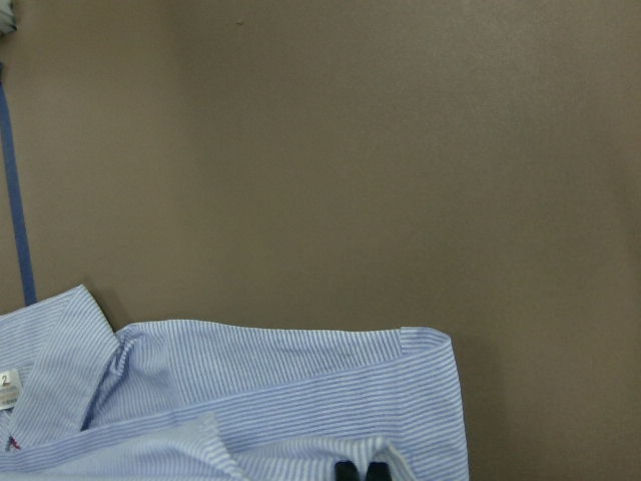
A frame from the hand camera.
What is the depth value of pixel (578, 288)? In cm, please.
about 22.7 cm
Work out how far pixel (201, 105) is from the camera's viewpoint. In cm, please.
about 28.5 cm
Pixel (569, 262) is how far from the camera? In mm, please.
about 228 mm
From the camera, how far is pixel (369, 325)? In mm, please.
about 253 mm
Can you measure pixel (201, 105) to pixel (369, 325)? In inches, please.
about 6.5 in
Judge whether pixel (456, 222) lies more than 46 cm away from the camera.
nope
